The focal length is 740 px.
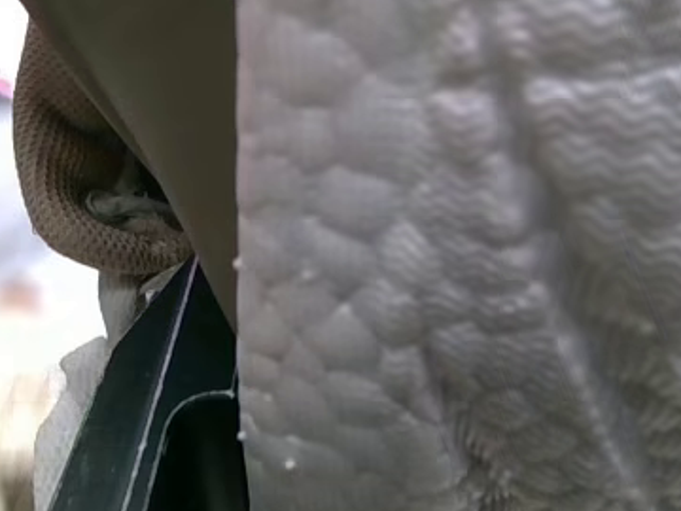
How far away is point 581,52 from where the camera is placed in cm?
6.1

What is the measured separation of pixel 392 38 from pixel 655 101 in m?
0.02

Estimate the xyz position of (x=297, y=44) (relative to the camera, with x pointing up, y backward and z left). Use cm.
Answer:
(1.9, -6.7, 0.4)

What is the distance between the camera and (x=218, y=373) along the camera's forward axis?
0.07 metres

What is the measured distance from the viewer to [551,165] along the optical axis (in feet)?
0.21

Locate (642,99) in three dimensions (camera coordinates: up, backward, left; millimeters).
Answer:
(13, -61, -26)

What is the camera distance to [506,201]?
6.6cm

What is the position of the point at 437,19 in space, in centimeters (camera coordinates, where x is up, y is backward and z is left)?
(2.1, -6.3, -0.8)

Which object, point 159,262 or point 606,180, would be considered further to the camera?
point 159,262

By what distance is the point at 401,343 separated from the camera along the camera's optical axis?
0.213 feet

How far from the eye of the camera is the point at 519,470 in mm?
65

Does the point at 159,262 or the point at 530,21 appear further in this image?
the point at 159,262

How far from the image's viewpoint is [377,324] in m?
0.07

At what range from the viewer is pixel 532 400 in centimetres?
6.5

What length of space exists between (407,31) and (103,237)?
0.05 m

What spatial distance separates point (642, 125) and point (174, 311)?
4.7cm

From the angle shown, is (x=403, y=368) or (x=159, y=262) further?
(x=159, y=262)

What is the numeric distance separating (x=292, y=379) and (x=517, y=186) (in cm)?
2.6

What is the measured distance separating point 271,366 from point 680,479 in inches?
1.45

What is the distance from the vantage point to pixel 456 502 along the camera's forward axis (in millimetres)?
65

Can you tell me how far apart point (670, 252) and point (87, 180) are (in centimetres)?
7.0
